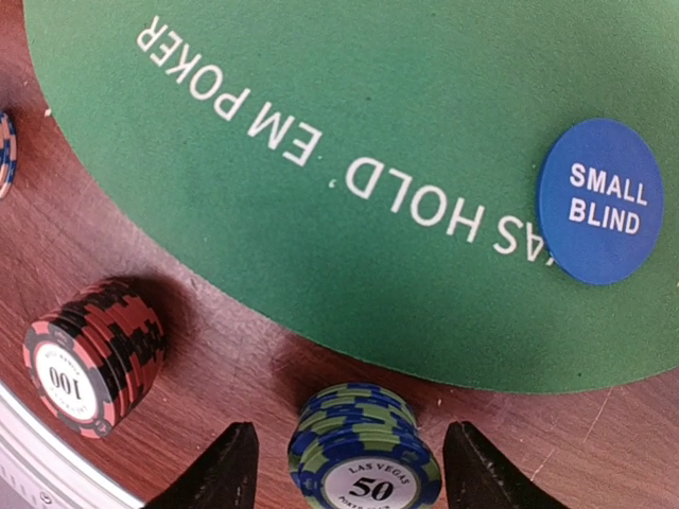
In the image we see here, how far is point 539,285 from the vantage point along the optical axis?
0.094 m

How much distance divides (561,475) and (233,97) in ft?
0.602

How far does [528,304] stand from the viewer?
0.312ft

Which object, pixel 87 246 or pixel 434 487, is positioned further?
pixel 87 246

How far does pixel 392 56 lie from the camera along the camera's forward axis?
85 mm

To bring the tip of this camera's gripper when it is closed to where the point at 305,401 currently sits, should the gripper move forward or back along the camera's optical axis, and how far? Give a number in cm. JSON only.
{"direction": "forward", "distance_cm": 1.8}

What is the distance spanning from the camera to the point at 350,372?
0.349 ft

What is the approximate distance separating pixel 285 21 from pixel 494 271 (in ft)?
0.297

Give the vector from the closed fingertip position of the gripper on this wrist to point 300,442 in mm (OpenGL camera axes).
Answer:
(-14, 2, 3)

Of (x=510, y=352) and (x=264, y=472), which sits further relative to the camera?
(x=264, y=472)

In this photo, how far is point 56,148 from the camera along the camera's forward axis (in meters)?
0.099

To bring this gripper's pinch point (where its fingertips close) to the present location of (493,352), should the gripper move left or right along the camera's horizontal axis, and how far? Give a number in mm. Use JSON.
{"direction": "right", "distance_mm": 43}

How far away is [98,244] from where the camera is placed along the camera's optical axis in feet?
0.343

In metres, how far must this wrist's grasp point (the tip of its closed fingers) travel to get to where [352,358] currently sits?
0.026

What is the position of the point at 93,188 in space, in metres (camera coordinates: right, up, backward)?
(-0.085, 0.022, -0.101)

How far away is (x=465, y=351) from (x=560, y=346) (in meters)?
0.033

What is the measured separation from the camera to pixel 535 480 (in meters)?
0.112

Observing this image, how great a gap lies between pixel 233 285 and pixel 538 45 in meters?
0.112

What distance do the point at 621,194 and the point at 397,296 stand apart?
74 mm

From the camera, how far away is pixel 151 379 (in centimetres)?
9.5

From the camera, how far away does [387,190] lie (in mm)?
92

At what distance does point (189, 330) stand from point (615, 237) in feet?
0.445

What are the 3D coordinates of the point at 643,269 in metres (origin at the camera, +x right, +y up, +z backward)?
(0.098, -0.006, -0.090)

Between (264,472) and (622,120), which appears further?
(264,472)

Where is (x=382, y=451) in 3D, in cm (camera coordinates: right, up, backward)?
(0.9, -4.9, -7.9)
